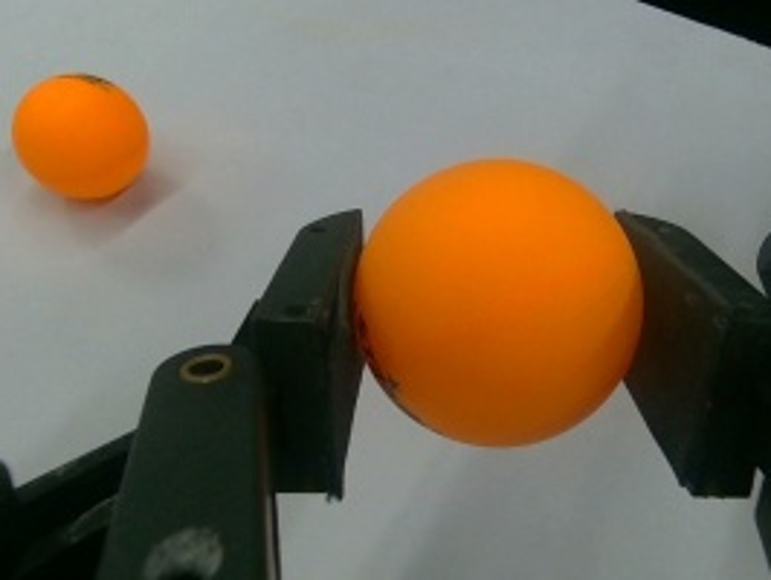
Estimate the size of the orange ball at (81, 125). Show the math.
True span ~ 3.8 cm
Opposite edges: (81, 76), (81, 198)
Span in pixels = 198 - 76 = 122 px
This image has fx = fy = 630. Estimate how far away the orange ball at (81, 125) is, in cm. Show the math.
Depth = focal length * true span / span in pixels = 630 * 3.8 / 122 = 19.6 cm
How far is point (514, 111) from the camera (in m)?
0.280
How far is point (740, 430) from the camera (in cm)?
7.6
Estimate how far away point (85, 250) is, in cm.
20.3
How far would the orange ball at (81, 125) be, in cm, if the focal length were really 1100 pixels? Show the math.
Depth = focal length * true span / span in pixels = 1100 * 3.8 / 122 = 34.3 cm
